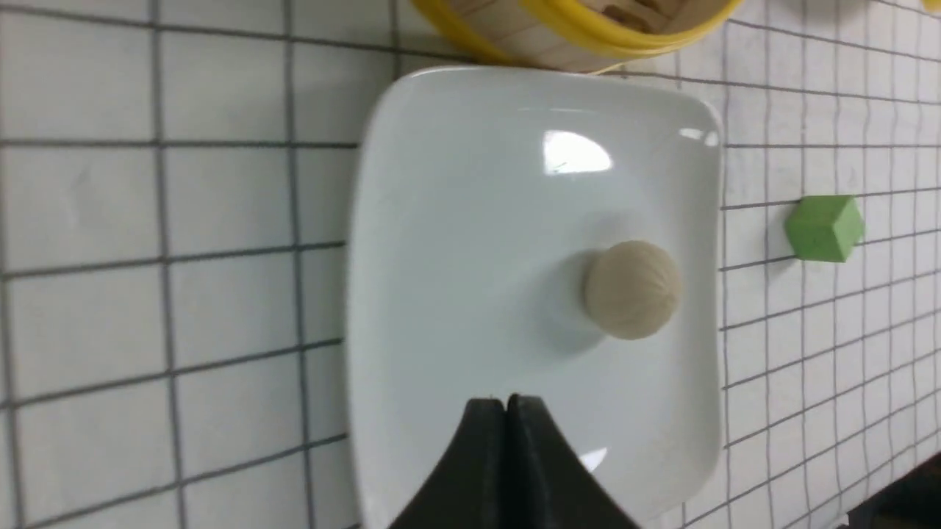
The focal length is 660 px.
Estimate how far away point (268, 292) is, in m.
0.26
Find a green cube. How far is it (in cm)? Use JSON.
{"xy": [825, 226], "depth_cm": 45.2}
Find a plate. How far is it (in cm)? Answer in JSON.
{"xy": [531, 166], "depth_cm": 32.0}
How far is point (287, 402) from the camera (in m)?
0.27
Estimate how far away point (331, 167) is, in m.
0.27
